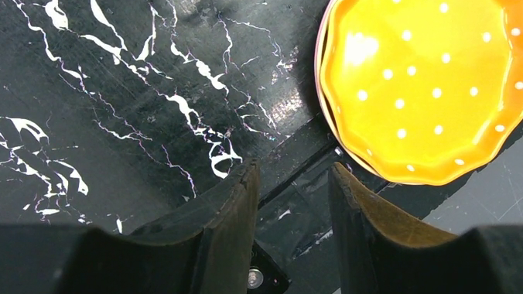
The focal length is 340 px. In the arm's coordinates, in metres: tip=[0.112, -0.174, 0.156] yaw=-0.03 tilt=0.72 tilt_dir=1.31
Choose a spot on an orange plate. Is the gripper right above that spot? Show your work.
Orange plate: at (427, 72)
Spot straight below the gripper: (261, 119)
Error right in the picture ~ 0.135 m
Error up in the picture ~ 0.041 m
Picture right, in the arm's axes = (cos(yaw), sin(yaw)) = (cos(-0.03), sin(-0.03)) = (1.000, -0.030)
Picture up, in the arm's axes = (-sin(yaw), cos(yaw)) = (0.030, 1.000)
Move = error right * picture right + error up * picture up = 0.135 * (1.000, -0.030) + 0.041 * (0.030, 1.000) = (0.136, 0.037) m
Target = tip + move = (0.112, -0.174) + (0.136, 0.037) = (0.248, -0.137) m
Distance to move = sqrt(0.136**2 + 0.037**2) = 0.141 m
Lined up (within 0.02 m)? 0.141 >= 0.02, so no
